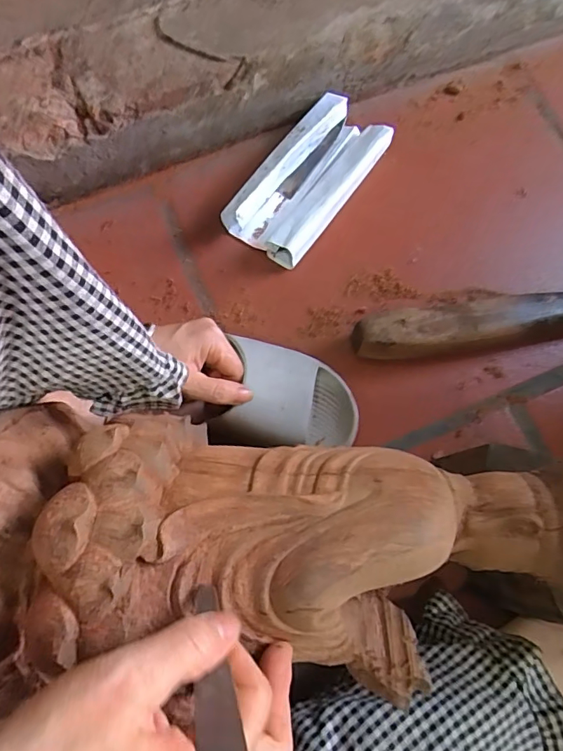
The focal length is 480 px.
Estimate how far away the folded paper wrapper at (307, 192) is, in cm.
55.5
